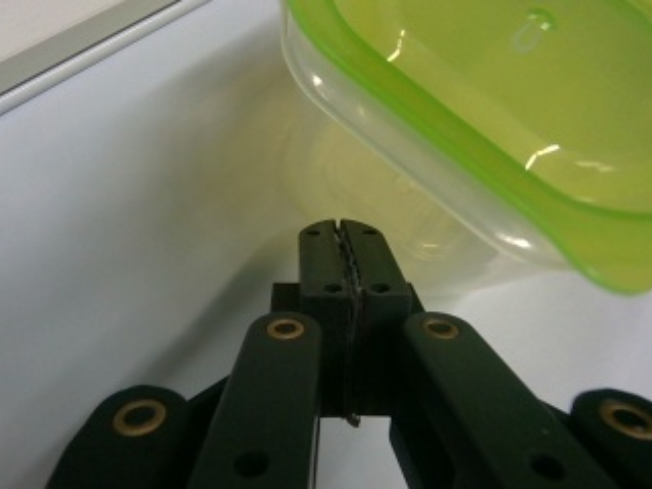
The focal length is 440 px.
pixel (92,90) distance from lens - 12.2 cm
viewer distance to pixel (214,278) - 10.9 cm
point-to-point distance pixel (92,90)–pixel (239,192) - 5.3 cm
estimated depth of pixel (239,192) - 12.1 cm
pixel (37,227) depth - 10.2 cm
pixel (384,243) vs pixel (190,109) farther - Pixel (190,109)
